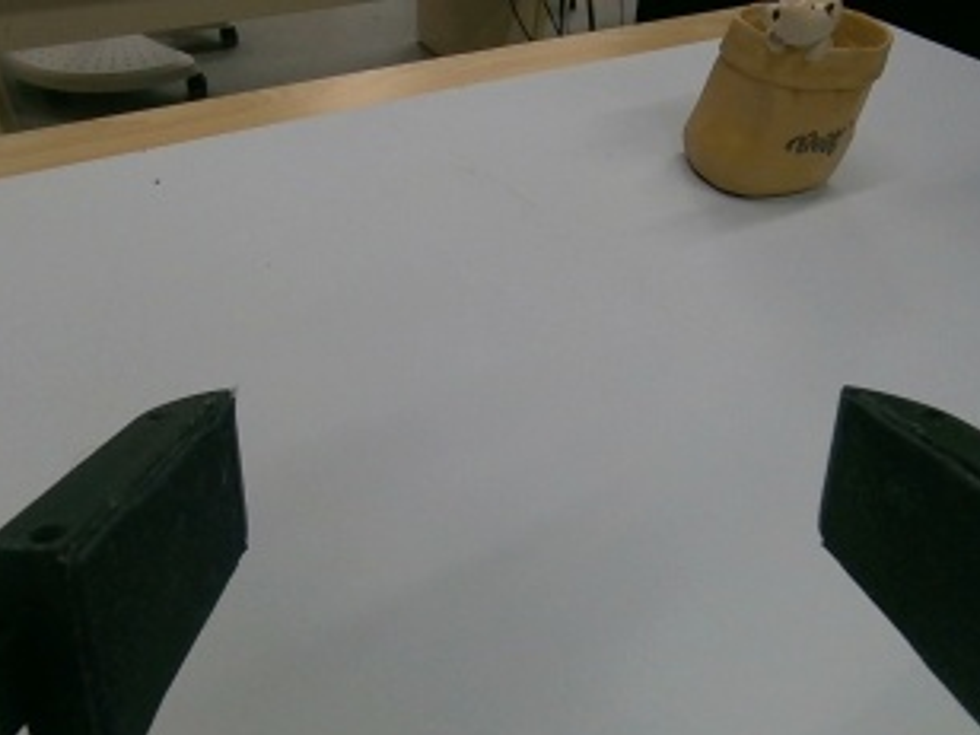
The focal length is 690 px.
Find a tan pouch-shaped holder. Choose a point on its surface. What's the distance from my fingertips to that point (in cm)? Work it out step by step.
Where the fingertips would meet: pixel (520, 428), depth ≈ 11.4 cm
Tan pouch-shaped holder: pixel (781, 103), depth ≈ 33.3 cm
Forward = object depth - fingertip depth = 33.3 - 11.4 = 21.9 cm
Right of the fingertips ≈ 14.5 cm
Down from the fingertips ≈ -14.3 cm
Straight-line distance = sqrt(forward^2 + right^2 + down^2) = sqrt(21.9^2 + 14.5^2 + (-14.3)^2) = 29.9 cm
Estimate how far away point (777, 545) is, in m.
0.22
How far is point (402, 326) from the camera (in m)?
0.29
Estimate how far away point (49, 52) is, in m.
1.66
